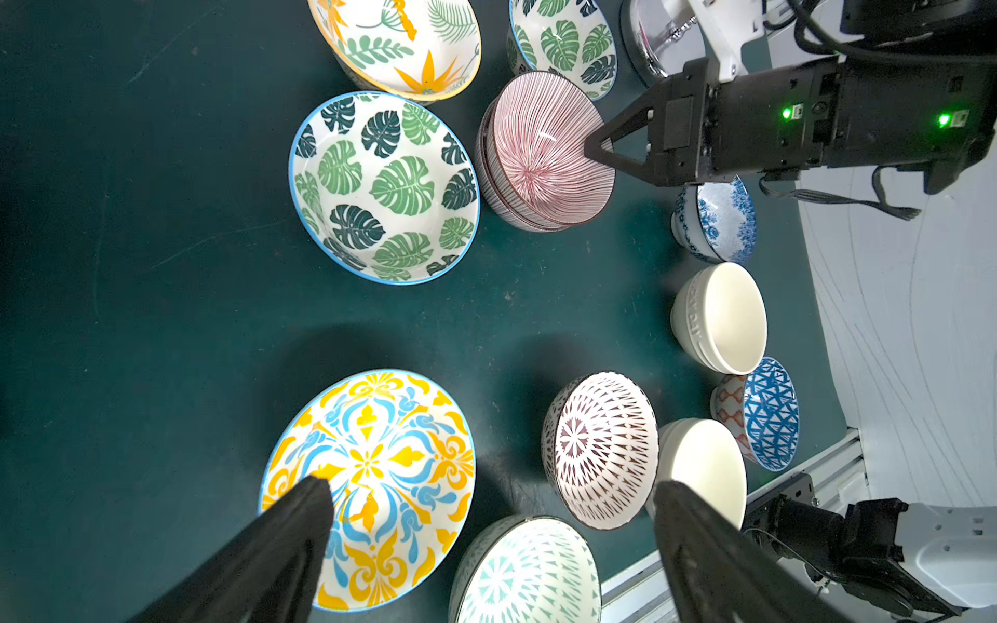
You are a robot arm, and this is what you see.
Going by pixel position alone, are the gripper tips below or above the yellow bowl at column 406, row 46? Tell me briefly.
The gripper tips appear below the yellow bowl at column 406, row 46 in the photo.
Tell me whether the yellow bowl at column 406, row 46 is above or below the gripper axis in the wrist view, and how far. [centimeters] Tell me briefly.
Around 13.4 cm up, I think.
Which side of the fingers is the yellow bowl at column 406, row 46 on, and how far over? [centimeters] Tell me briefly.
7.2 cm to the left, approximately.
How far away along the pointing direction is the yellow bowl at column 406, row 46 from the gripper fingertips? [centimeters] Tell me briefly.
28.5 cm along the approach axis.
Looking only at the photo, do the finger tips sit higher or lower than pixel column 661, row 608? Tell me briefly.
In the photo, the finger tips appear higher than pixel column 661, row 608.
